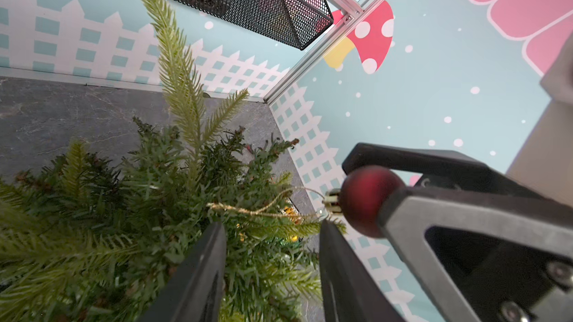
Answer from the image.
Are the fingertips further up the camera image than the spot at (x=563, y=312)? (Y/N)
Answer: Y
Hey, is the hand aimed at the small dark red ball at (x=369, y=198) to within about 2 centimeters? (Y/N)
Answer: N
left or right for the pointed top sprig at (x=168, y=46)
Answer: left
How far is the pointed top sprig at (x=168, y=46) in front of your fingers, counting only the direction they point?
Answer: 10.1 centimeters
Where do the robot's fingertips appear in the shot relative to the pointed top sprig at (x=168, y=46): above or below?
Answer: below
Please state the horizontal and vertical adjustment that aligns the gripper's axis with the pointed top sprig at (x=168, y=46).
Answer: left by 6.8 centimeters, then up by 6.4 centimeters
